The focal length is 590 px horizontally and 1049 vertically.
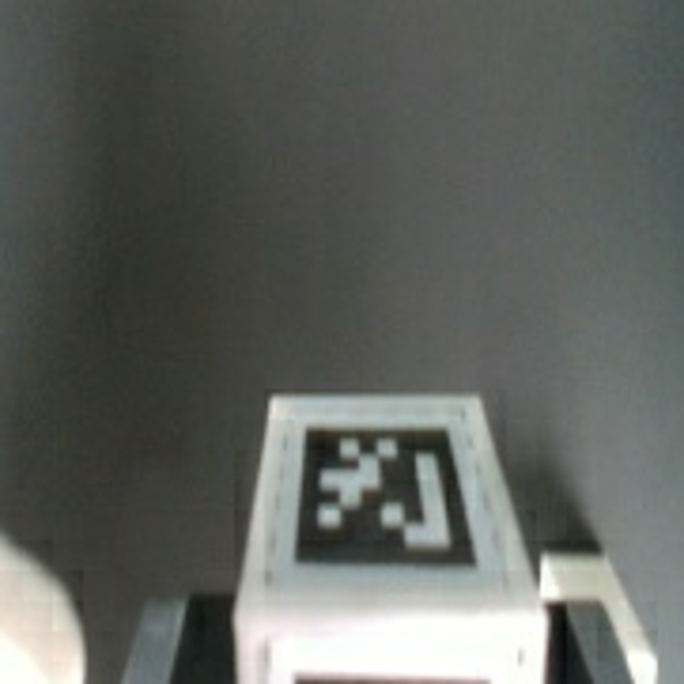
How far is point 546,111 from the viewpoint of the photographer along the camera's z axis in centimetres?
16.7

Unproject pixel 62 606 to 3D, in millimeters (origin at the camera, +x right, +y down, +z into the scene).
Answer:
(-47, 25, 101)

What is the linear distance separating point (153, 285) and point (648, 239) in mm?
143

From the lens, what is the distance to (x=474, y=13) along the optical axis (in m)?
0.16

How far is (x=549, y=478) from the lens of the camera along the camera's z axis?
18.6 cm

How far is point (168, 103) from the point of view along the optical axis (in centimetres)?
16.4

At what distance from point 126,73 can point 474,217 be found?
0.327 feet

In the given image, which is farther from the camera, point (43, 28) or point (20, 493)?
point (20, 493)

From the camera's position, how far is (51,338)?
0.17m

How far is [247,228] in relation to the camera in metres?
0.17

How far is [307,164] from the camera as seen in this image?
6.59 inches

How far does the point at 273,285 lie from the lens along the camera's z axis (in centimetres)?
17.3

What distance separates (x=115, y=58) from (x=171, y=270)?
0.04m

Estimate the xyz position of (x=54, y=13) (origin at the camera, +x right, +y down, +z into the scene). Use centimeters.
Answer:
(-7.7, -5.0, 15.9)

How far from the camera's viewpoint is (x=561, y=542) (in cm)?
18.9

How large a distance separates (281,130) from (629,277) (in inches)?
4.07

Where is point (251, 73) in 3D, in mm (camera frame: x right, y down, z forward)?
(-25, -42, 163)

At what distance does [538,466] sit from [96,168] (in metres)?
0.14

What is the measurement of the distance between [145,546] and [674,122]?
0.17 m
